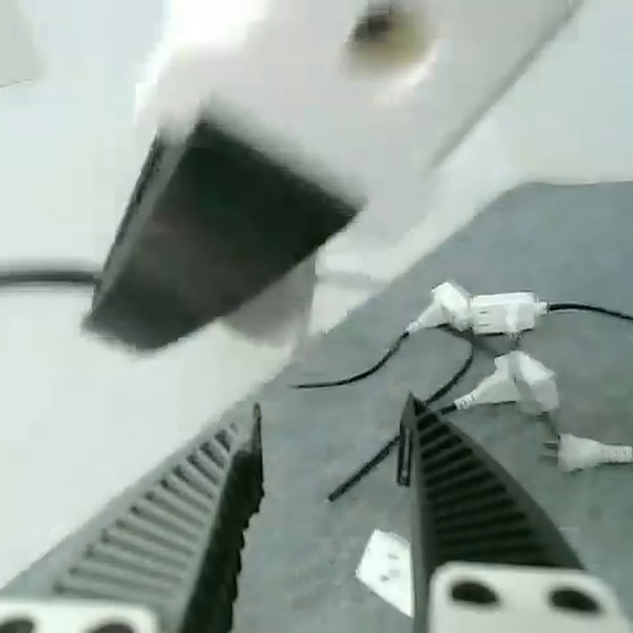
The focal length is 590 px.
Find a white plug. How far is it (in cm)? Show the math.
Location: (520, 379)
Endpoints: (506, 401), (508, 354)
Apparent size = sqrt((508 - 506)**2 + (401 - 354)**2) = 47 px
Real size ~ 3.4 cm
Distance from the camera = focal length * real size / apparent size = 590 * 3.4 / 47 = 42.7 cm
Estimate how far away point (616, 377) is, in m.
0.41
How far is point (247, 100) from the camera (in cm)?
6.8
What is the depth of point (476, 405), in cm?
44.9
